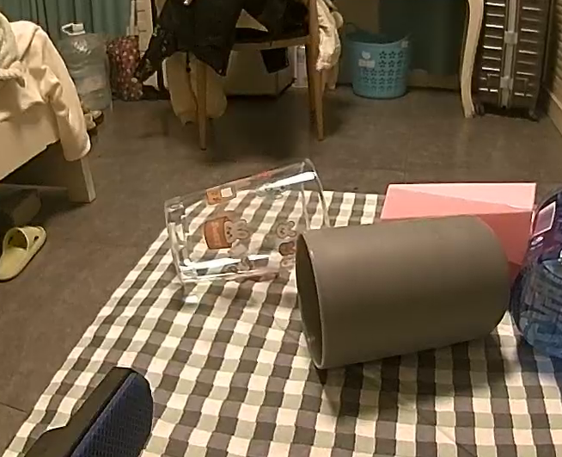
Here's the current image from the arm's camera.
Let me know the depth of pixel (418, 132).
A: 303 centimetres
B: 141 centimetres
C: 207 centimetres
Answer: C
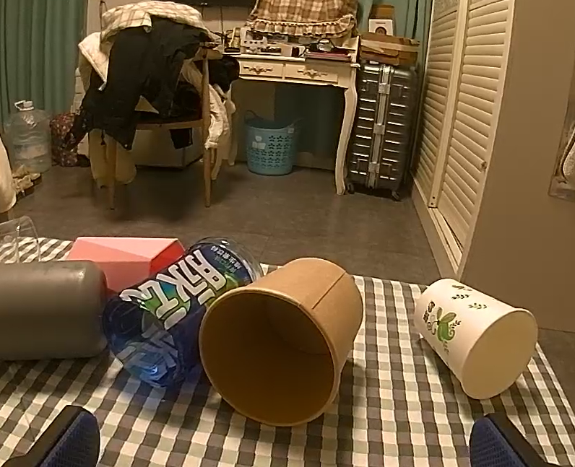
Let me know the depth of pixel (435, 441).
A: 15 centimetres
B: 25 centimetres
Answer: B
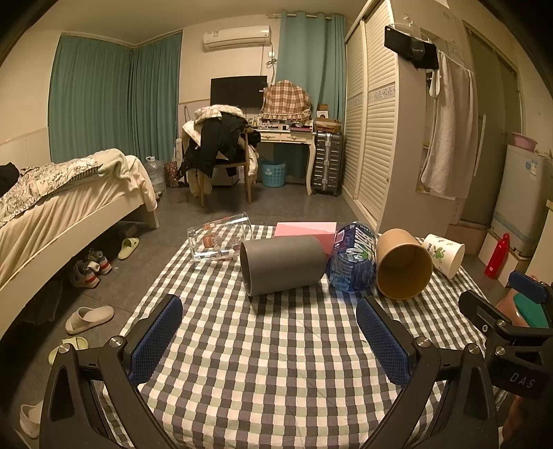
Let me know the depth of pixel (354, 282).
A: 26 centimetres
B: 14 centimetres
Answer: A
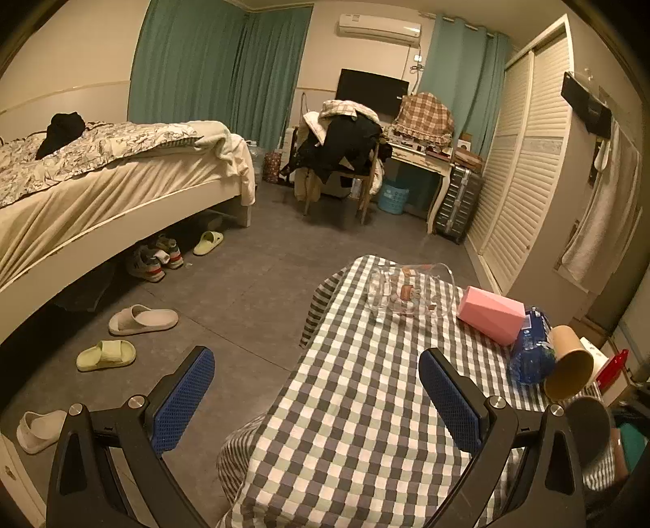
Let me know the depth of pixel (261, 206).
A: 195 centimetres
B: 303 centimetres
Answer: A
